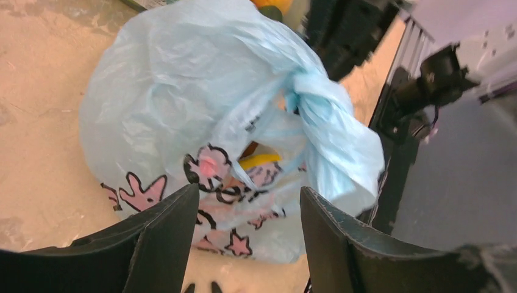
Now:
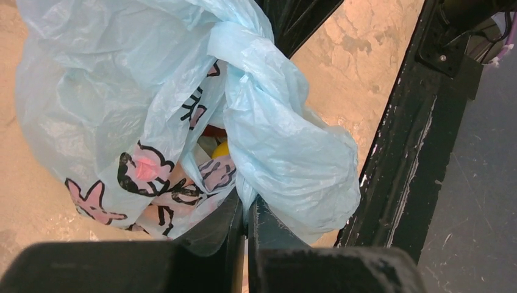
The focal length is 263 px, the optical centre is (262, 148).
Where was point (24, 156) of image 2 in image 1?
[49, 147]
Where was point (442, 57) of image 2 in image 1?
[394, 129]
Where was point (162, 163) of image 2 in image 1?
[226, 163]
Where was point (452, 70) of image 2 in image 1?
[401, 140]
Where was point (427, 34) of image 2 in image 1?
[385, 111]
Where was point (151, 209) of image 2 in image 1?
hidden
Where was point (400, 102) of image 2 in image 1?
hidden
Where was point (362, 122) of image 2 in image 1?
hidden
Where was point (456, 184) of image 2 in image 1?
[404, 226]
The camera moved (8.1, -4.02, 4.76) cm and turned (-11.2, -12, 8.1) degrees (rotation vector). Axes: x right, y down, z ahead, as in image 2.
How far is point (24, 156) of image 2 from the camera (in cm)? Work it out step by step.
Same point in image 1: (49, 147)
Lens distortion: small
With the camera's turn undone = (49, 147) rotated by (11.2, 12, -8.1) degrees = (125, 122)
Shift in x = 125 − 24 = 101 px
Pixels from centre = 125 − 262 = -137 px
Depth = (focal length × move right − pixels from centre × move ahead) ÷ shift = (263 × 8.1 − (-137) × 4.76) ÷ 101 = (2130.3 − (-652.12)) ÷ 101 = 2782.42 ÷ 101 = 27.5 cm
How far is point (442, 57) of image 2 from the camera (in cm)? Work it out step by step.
Same point in image 1: (394, 129)
Lens distortion: small
With the camera's turn undone = (394, 129) rotated by (11.2, 12, -8.1) degrees = (472, 42)
Shift in x = 472 − 442 = 30 px
Pixels from centre = 472 − 262 = 210 px
Depth = (focal length × move right − pixels from centre × move ahead) ÷ shift = (263 × 8.1 − 210 × 4.76) ÷ 30 = (2130.3 − 999.6) ÷ 30 = 1130.7 ÷ 30 = 37.7 cm
